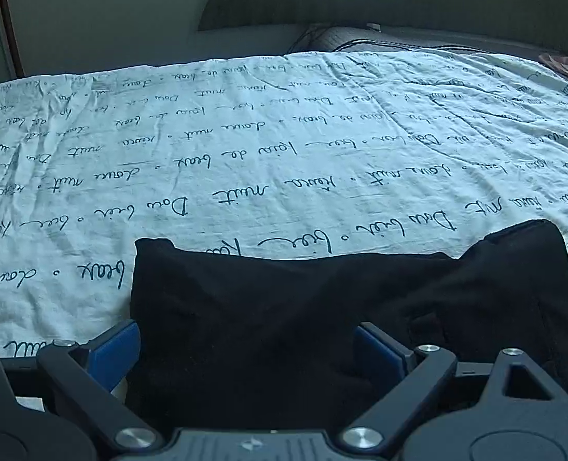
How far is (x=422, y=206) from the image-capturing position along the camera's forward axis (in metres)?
0.314

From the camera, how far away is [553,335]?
0.187m

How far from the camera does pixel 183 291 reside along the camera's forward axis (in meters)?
0.216

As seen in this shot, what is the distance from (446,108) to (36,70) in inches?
59.51

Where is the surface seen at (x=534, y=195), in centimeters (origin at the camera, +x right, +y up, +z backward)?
(25.5, 3.6, -33.2)

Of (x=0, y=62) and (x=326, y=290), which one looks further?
(x=0, y=62)

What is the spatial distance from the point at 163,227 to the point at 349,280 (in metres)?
0.154

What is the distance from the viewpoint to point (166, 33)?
1.264 m

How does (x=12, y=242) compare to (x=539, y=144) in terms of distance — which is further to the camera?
(x=539, y=144)

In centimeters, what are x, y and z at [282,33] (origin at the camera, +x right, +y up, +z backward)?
(0.8, 72.9, -130.5)

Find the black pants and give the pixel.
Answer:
[306, 317]

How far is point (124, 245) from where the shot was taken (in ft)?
0.902

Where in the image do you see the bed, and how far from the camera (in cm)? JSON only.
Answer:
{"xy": [254, 157], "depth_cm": 37.2}

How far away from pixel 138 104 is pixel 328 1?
3.420 ft

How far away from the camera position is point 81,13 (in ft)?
3.791

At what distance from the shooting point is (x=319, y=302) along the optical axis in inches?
8.21

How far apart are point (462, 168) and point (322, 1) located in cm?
114.7

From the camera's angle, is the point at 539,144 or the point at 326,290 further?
the point at 539,144

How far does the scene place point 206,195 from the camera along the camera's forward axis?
1.061 feet
